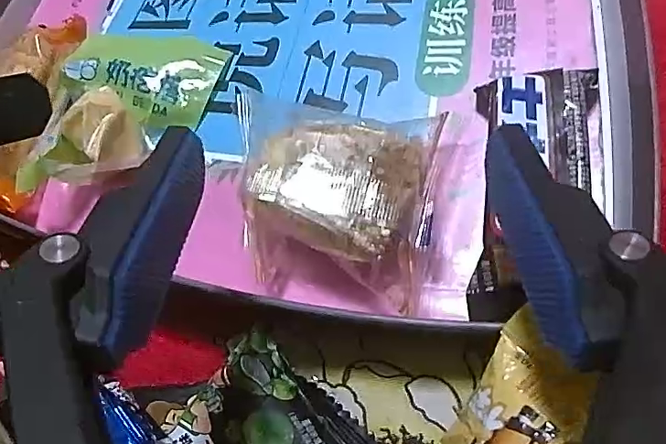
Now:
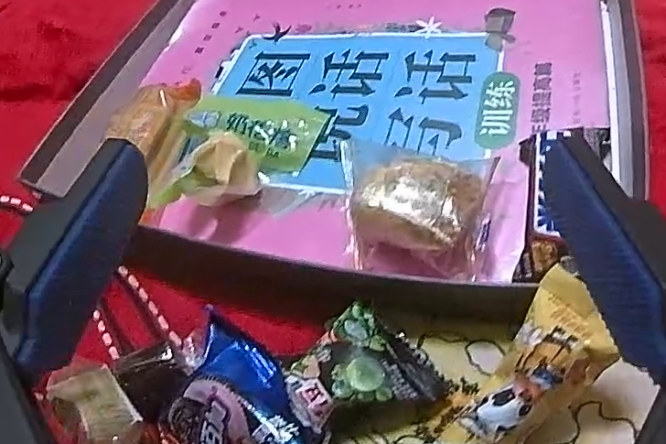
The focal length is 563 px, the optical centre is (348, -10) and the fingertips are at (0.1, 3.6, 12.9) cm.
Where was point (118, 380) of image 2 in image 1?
[0, 410]
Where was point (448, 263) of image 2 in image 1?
[377, 273]
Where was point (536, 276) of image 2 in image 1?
[499, 300]
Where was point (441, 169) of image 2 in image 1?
[363, 140]
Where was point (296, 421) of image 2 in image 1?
out of view
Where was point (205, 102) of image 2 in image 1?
[88, 45]
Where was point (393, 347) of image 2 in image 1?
[306, 393]
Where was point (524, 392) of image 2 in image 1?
out of view
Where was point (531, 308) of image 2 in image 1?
[490, 369]
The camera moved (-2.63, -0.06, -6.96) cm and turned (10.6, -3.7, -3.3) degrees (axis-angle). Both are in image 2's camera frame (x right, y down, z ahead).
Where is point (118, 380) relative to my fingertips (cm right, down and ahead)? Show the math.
Same point in image 1: (0, 410)
Lens distortion: too large to triangulate
Depth ~ 16.9 cm
Right of the camera ~ -9.1 cm
Down from the camera ~ 15.4 cm
From the fingertips = (right, down, depth) - fingertips = (-9.1, 15.4, 16.9) - (0.1, 3.6, 12.9) = (-9.2, 11.8, 4.0) cm
Would closing now pinch that exact spot? no
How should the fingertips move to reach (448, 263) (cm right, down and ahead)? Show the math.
Same point in image 1: (377, 273)
Lens distortion: significant, but it mostly cancels in the depth
With the camera's turn undone = (377, 273) rotated by (-10.6, 3.7, 3.3) degrees = (398, 423)
Disparity in y = 423 - 263 = 160 px
Pixels from centre = 423 - (-10) = 433 px
Depth = (focal length * move down - pixels from centre * move ahead) / disparity = (563 * (-0.06) - 433 * (-6.96)) / 160 = (-33.78 - (-3013.68)) / 160 = 2979.9 / 160 = 18.6 cm
Right of the camera ~ 3.6 cm
Down from the camera ~ 9.9 cm
From the fingertips = (right, down, depth) - fingertips = (3.6, 9.9, 18.6) - (0.1, 3.6, 12.9) = (3.5, 6.3, 5.7) cm
Would closing now pinch that exact spot? no
